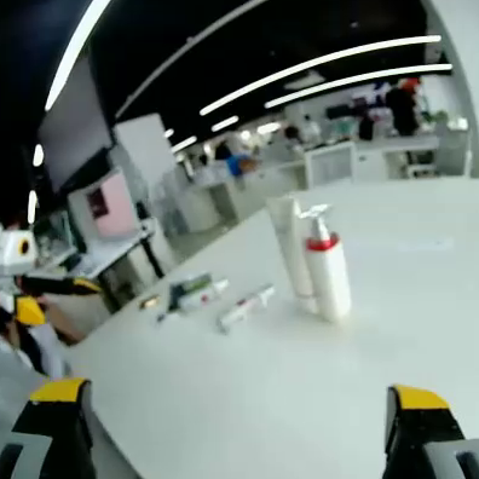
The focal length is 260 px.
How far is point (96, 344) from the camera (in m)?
0.55
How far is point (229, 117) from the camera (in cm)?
511.4
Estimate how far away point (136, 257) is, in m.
2.16
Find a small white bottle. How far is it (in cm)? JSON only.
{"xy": [324, 253], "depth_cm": 30.6}
